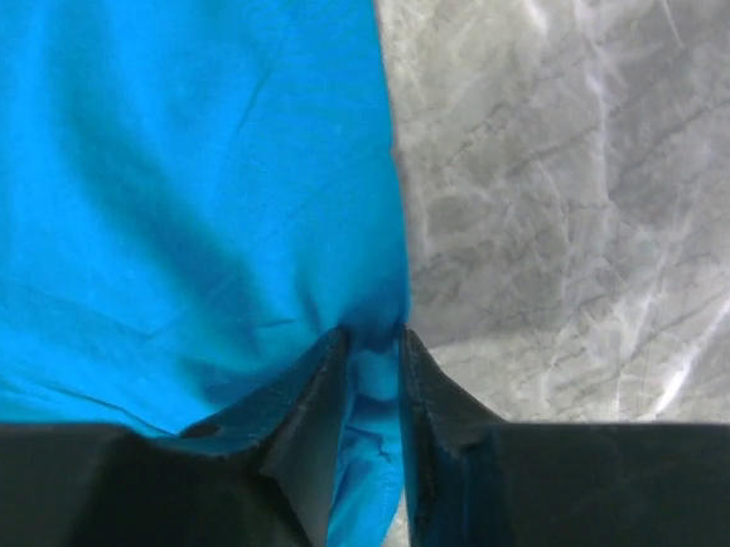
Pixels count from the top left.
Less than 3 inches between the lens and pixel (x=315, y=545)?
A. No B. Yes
A.
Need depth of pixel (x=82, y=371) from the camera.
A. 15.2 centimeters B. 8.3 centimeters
A.
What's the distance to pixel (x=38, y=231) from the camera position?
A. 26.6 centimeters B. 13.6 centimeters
B.
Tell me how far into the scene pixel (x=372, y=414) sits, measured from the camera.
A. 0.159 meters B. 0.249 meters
A.
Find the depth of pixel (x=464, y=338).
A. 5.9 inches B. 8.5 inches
A.
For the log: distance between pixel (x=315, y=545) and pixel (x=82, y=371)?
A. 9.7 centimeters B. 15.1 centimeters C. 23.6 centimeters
A.
